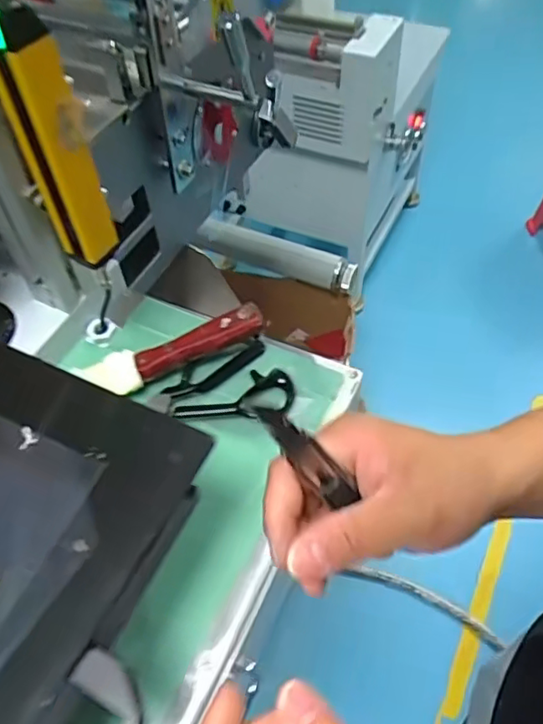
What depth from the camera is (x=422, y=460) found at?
28.4cm

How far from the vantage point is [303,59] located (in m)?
1.27

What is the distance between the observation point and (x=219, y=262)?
131.3 centimetres

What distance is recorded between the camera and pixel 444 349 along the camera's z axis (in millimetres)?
2029

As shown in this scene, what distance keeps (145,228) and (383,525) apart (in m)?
0.51

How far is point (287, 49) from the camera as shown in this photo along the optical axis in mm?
1282

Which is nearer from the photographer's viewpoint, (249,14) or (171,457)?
(171,457)

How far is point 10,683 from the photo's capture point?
0.28 m

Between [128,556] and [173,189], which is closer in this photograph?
[128,556]

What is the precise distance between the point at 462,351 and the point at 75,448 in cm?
185.5

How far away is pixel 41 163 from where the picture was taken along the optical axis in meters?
0.39

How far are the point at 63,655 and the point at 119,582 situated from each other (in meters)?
0.04

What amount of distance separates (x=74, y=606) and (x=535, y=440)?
0.25 m

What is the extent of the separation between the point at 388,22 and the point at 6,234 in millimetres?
986

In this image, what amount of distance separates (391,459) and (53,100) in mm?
292

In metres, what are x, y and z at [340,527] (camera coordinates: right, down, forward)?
(0.030, 0.073, 0.267)

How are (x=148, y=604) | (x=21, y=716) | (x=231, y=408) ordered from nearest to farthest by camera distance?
1. (x=21, y=716)
2. (x=148, y=604)
3. (x=231, y=408)

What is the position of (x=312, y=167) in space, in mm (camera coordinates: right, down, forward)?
(110, -523, 1588)

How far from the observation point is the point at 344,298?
4.312ft

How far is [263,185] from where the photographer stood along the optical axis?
170.8 centimetres

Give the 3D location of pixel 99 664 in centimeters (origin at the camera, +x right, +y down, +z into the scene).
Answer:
(-8.1, 14.3, 28.6)

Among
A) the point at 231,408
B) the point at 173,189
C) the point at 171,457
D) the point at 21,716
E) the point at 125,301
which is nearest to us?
the point at 21,716

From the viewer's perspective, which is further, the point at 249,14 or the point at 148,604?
the point at 249,14
